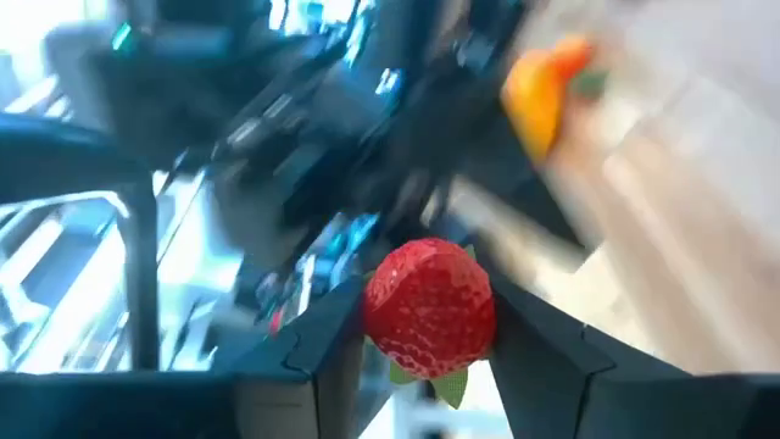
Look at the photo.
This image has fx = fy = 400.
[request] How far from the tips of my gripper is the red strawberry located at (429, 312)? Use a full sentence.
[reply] Measured from the fingertips, the red strawberry located at (429, 312) is 2.3cm away.
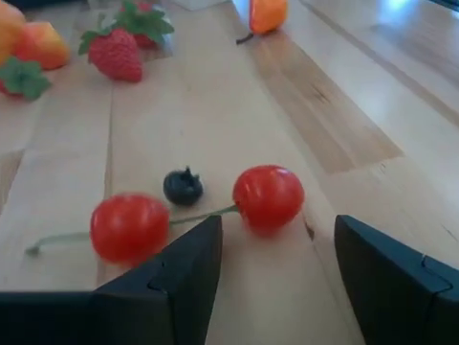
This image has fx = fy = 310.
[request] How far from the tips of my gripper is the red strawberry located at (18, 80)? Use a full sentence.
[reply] Measured from the fingertips, the red strawberry located at (18, 80) is 19.7cm away.
